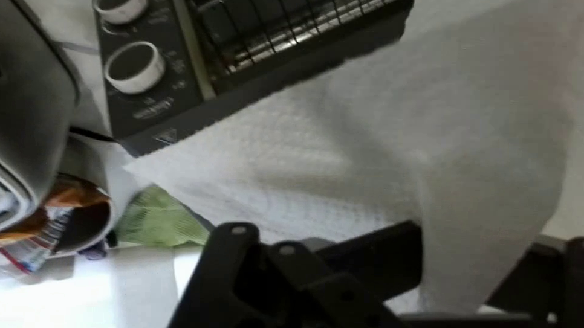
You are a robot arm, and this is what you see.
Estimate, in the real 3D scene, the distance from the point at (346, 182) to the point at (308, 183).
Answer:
14 millimeters.
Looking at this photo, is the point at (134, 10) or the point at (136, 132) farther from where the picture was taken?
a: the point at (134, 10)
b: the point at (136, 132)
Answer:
a
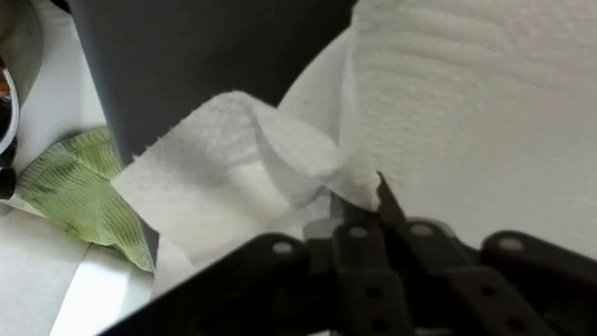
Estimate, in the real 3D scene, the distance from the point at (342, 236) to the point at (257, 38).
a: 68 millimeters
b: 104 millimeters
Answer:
a
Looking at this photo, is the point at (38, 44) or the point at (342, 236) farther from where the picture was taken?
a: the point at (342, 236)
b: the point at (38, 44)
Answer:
b
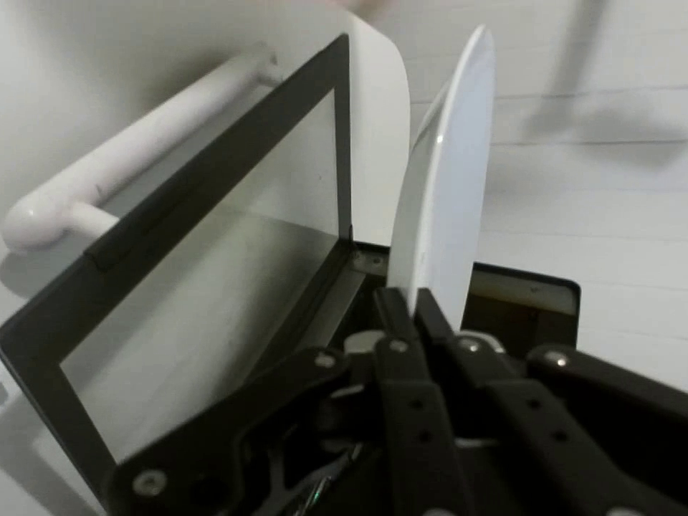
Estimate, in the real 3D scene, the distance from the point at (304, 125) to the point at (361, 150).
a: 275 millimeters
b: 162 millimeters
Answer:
b
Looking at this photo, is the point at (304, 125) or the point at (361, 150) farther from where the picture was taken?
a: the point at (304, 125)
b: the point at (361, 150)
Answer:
b
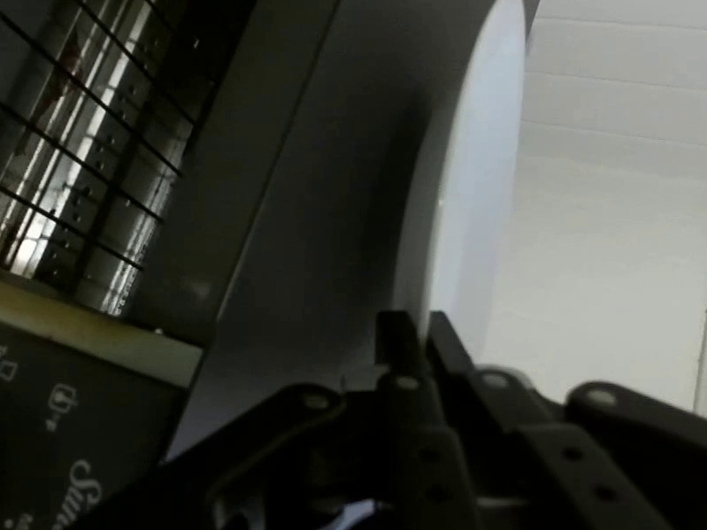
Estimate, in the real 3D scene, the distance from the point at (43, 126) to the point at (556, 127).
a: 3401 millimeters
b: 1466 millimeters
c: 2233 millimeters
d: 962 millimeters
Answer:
d
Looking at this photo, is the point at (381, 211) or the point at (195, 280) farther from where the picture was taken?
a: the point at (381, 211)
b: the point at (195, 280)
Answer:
a
